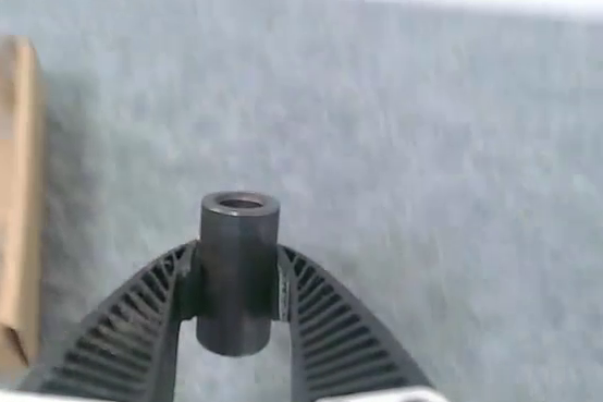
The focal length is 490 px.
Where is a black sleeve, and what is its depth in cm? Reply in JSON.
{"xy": [238, 256], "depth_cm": 11.7}
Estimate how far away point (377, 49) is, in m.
0.406
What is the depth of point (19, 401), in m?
0.071
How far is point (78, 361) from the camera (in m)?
0.084
